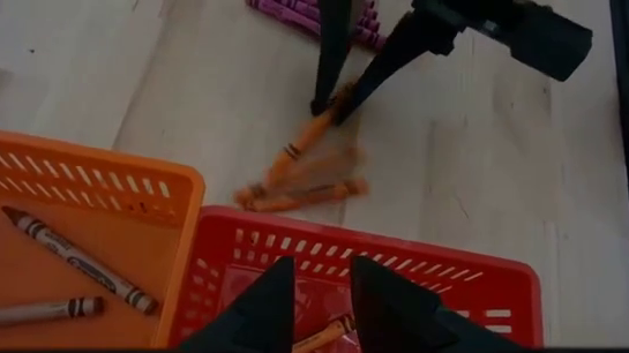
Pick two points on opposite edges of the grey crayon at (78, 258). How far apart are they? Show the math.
Physical size ≈ 9.4 cm
Edge pixels: (3, 207), (153, 309)
Apparent size = sqrt((153 - 3)^2 + (309 - 207)^2) = 181 px
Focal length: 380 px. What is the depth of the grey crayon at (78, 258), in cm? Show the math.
Distance from the camera = focal length * physical size / apparent size = 380 * 9.4 / 181 = 19.7 cm
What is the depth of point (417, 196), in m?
0.233
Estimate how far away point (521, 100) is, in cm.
26.9
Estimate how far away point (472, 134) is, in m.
0.254
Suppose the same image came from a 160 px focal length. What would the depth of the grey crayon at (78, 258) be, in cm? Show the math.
Distance from the camera = focal length * physical size / apparent size = 160 * 9.4 / 181 = 8.3 cm
